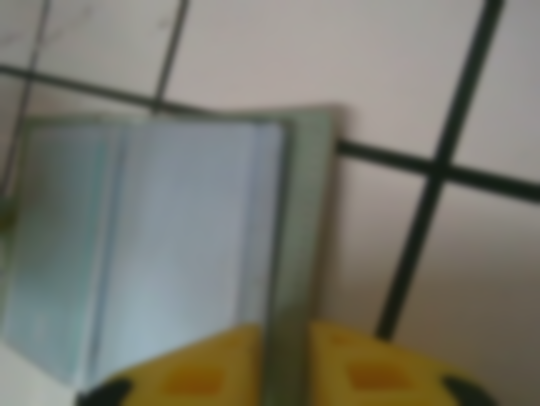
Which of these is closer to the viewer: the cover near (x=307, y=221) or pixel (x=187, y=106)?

The cover near (x=307, y=221)

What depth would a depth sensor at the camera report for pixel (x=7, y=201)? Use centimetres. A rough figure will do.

17 centimeters

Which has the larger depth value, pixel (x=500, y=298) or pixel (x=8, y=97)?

Pixel (x=8, y=97)

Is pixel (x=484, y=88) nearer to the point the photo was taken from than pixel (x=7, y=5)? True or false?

True

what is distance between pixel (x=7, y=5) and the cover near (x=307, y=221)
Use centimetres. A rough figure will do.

22 centimeters

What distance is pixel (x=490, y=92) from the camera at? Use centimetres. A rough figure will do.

8 centimeters

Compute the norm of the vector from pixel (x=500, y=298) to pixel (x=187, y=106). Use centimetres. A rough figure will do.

11 centimeters

